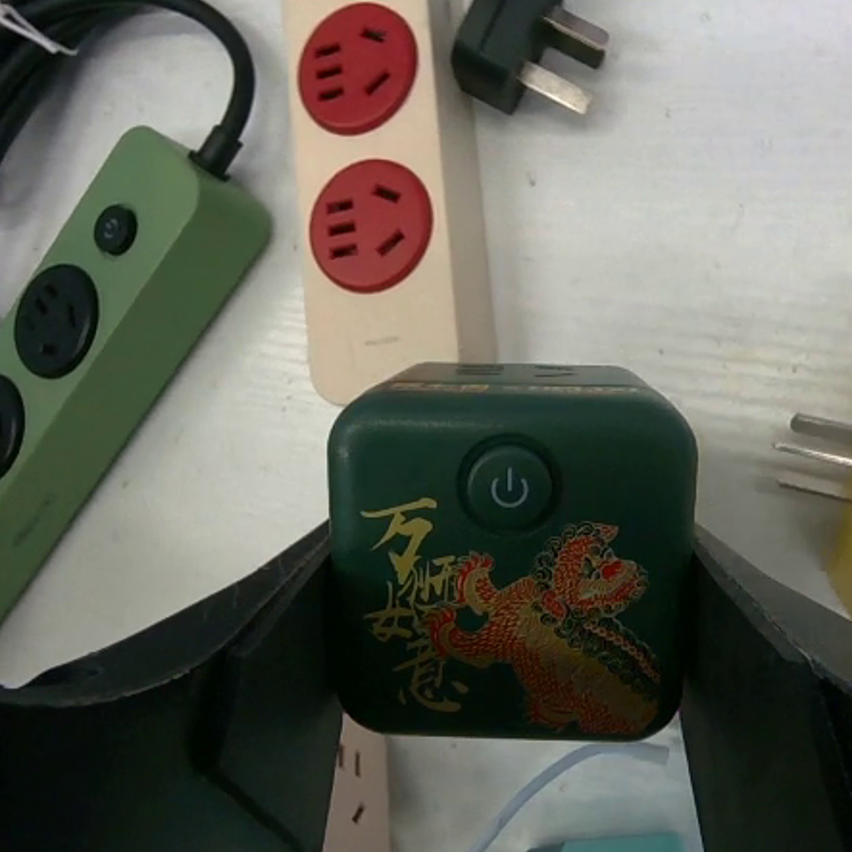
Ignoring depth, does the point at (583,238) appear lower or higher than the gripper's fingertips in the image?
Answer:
higher
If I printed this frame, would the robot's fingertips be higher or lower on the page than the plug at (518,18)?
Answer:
lower
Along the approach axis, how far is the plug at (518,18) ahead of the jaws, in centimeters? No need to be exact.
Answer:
12 centimeters
